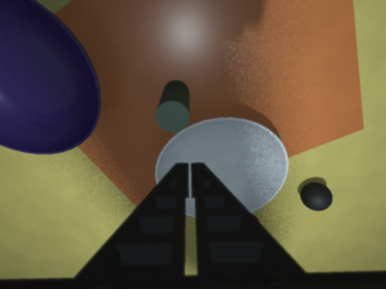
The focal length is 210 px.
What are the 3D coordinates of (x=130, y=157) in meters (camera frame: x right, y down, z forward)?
(-0.089, 0.019, 0.299)

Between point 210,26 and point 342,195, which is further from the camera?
point 342,195

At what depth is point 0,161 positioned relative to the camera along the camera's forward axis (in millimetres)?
301

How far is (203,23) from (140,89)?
0.327ft

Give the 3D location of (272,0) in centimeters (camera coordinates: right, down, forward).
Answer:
(7.7, -14.0, 20.2)

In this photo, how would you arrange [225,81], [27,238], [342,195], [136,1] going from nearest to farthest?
[136,1]
[225,81]
[342,195]
[27,238]

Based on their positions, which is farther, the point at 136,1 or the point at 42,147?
the point at 42,147

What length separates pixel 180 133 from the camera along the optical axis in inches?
9.45

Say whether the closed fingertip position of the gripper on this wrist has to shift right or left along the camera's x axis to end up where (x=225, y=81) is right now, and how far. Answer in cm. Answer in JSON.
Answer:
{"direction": "right", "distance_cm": 3.9}

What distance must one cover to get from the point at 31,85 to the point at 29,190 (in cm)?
18.4

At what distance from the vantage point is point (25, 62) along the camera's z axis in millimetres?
225

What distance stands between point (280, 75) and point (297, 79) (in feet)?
0.074

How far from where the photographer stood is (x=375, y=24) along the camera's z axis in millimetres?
215

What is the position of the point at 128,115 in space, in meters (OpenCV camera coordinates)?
(-0.082, -0.037, 0.264)

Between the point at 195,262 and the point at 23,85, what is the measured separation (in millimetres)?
435

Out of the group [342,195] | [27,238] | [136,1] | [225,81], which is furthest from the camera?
[27,238]

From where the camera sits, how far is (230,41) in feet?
0.725

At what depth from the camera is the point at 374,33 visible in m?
0.220

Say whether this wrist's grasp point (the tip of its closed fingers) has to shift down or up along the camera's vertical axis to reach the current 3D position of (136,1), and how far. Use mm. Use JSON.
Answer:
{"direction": "up", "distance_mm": 149}

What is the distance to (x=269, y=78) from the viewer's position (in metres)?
0.242

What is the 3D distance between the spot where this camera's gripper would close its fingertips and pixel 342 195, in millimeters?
363

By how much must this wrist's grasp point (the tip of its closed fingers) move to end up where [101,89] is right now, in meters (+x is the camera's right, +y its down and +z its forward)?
(-0.107, -0.076, 0.147)

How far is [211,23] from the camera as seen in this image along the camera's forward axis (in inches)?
8.33

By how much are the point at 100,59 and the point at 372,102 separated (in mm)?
330

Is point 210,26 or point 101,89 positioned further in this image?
point 101,89

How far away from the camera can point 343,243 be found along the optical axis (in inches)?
16.64

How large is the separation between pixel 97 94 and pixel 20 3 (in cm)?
9.6
